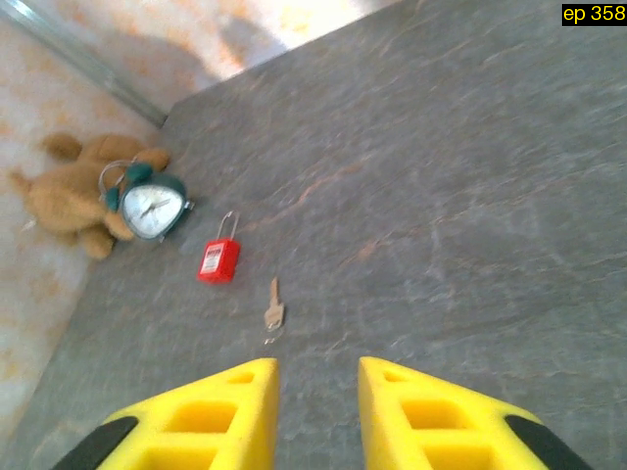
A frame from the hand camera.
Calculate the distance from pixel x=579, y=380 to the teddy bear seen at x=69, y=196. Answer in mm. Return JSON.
{"value_mm": 628}
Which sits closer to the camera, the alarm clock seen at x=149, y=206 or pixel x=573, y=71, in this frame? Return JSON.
{"value": "pixel x=573, y=71"}
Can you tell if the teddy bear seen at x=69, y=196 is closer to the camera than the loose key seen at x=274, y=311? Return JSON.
{"value": false}
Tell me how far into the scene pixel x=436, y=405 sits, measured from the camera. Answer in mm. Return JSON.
{"value_mm": 71}
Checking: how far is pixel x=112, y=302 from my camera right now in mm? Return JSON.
{"value_mm": 564}
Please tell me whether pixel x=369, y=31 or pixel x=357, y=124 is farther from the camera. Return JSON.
{"value": "pixel x=369, y=31"}
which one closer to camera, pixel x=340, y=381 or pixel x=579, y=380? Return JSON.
{"value": "pixel x=579, y=380"}
